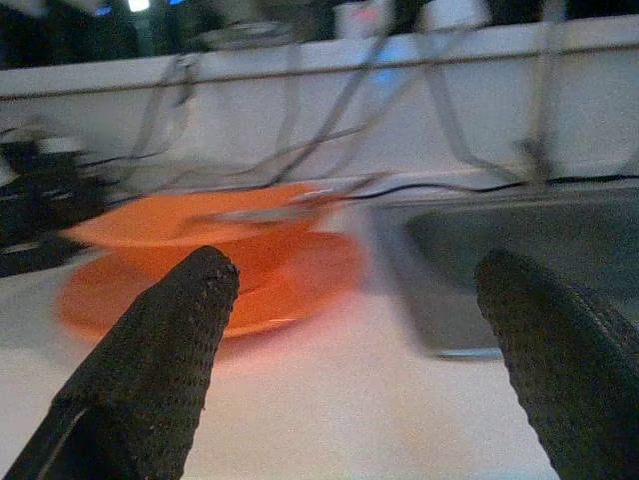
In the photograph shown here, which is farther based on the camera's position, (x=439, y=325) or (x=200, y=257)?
(x=439, y=325)

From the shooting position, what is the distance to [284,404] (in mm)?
184

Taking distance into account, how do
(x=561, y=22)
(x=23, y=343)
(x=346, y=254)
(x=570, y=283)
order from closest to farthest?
(x=570, y=283) < (x=23, y=343) < (x=346, y=254) < (x=561, y=22)

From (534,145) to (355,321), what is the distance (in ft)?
1.556

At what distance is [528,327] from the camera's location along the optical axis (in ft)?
0.260

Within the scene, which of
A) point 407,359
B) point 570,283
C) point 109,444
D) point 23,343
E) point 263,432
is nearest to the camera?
point 109,444

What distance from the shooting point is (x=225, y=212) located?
383 millimetres

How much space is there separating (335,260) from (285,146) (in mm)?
351

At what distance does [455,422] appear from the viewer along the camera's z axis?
0.538 ft

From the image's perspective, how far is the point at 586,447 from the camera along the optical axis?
0.207 feet

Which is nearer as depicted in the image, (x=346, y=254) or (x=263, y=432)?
(x=263, y=432)

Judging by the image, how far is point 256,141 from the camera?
24.93 inches

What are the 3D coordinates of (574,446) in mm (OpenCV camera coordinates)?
(41, 34, 66)

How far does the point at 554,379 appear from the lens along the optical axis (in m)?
0.071

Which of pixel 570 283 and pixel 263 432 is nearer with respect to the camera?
pixel 570 283

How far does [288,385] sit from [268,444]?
1.54 inches

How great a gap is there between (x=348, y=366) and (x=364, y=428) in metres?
0.045

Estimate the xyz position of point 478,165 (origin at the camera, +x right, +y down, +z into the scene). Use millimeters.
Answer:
(249, -122, 642)

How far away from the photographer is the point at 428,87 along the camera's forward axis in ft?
1.997

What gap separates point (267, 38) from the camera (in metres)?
0.559

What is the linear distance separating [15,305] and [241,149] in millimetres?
391

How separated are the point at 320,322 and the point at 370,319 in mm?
31

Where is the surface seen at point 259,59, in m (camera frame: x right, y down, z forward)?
(-0.095, -0.269, 0.591)
